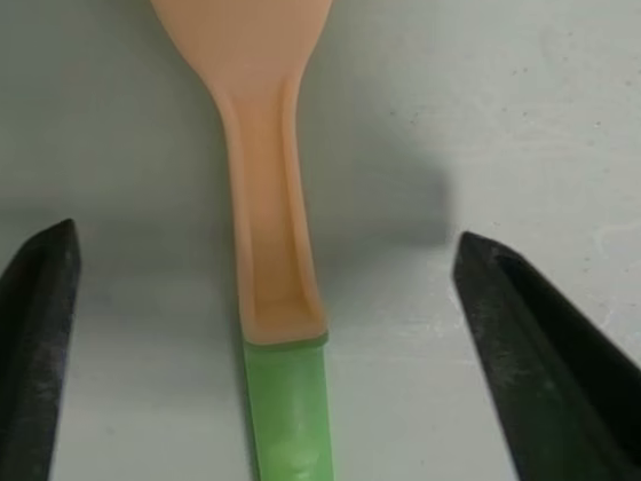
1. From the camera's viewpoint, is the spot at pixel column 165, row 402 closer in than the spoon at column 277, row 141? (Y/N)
N
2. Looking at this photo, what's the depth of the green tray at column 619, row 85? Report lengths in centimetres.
Approximately 13.5 cm.
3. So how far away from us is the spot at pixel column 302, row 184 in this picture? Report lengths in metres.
About 0.131 m.
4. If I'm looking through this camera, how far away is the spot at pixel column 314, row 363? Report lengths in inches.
About 5.2 in.
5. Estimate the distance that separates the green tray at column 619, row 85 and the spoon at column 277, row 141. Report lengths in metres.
I'd say 0.060 m.
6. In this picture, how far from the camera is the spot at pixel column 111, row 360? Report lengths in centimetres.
13.6 cm.
